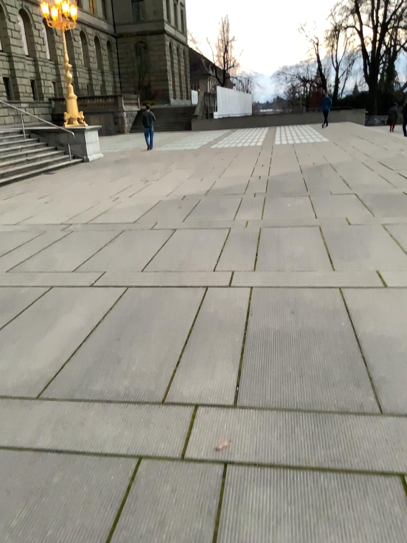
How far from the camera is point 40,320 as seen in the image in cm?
356

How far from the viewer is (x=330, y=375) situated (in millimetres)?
2613

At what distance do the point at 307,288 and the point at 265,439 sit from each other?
1.91 m

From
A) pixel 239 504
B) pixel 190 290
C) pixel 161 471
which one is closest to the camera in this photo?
pixel 239 504

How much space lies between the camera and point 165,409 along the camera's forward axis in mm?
2393

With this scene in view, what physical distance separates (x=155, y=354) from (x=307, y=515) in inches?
57.6

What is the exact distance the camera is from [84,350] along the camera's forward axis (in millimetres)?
3057

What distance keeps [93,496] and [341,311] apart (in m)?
2.22

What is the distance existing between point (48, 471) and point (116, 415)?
445mm

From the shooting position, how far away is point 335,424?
2215 millimetres

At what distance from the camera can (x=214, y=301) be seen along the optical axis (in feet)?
12.2

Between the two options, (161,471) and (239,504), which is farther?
(161,471)

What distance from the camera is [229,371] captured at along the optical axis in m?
2.70

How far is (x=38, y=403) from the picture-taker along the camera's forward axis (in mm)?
2521

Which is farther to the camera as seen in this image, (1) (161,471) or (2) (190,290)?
(2) (190,290)

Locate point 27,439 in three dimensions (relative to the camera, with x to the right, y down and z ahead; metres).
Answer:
(-0.87, 0.86, 2.22)

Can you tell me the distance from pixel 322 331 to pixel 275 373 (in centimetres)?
64

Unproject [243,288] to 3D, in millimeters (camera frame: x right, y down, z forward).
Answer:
(359, 200, 3916)

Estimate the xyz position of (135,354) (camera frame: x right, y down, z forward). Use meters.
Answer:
(-0.44, 0.58, 2.96)

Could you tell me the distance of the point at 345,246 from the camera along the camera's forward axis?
474 cm

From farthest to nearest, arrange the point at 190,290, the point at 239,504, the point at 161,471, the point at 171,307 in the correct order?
the point at 190,290, the point at 171,307, the point at 161,471, the point at 239,504

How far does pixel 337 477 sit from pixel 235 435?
0.50m

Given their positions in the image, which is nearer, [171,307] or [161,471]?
[161,471]
